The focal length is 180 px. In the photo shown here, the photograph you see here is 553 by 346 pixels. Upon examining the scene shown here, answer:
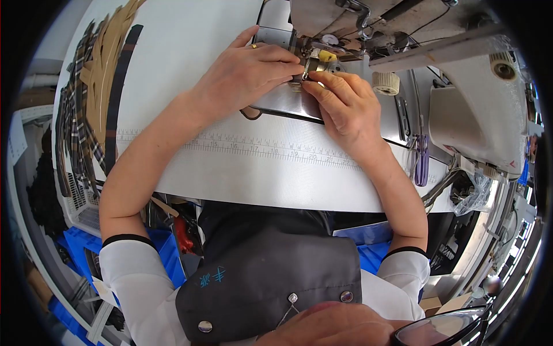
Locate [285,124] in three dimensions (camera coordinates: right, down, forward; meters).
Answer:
(0.008, -0.065, 0.214)

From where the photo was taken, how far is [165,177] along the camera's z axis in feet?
0.68

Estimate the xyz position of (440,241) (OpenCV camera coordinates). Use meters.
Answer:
(1.868, 0.747, 1.298)

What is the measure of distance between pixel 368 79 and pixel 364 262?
603 mm

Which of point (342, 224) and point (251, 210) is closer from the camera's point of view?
point (251, 210)

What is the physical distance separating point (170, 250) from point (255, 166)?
1.619 ft

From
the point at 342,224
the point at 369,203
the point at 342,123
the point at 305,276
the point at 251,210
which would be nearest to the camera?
the point at 342,123

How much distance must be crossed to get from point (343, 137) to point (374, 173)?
73mm

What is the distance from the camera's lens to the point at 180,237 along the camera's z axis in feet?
2.70

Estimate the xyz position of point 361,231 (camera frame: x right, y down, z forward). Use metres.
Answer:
(0.327, 0.216, 0.627)

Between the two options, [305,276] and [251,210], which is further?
[251,210]

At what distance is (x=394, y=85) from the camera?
0.08 m

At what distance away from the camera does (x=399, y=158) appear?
252mm

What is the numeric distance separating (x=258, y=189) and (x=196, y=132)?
0.11 m

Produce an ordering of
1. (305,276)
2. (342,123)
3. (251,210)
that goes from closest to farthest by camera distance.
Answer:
(342,123), (305,276), (251,210)

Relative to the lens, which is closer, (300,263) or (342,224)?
(300,263)

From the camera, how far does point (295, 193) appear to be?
0.791 ft

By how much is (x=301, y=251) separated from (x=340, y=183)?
4.42 inches

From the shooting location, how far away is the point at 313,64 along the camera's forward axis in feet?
0.62

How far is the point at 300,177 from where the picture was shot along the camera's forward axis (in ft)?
0.77

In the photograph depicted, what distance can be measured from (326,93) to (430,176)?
1.009ft

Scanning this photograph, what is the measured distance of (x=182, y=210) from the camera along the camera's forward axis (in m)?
0.84

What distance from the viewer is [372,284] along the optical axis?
0.18 m
